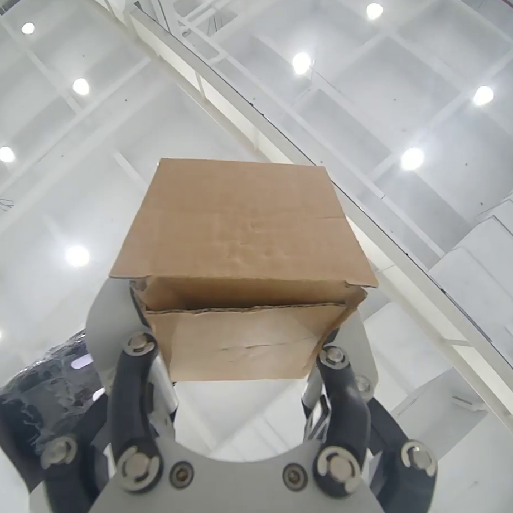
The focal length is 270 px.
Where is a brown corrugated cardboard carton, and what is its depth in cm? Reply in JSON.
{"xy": [245, 262], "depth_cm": 8.4}
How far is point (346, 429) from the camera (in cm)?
6.9
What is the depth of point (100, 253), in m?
3.636
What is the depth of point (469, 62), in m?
3.285
